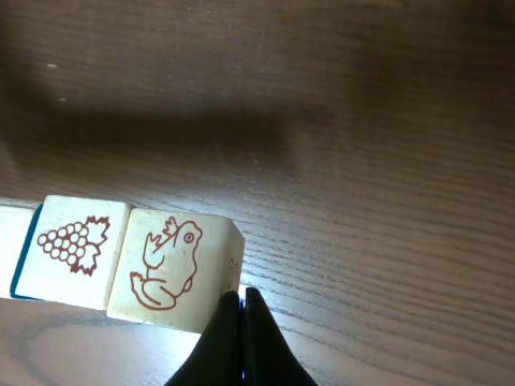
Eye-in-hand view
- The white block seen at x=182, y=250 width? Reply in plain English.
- A gripper closing on the white block seen at x=182, y=250 needs an opening of about 34 mm.
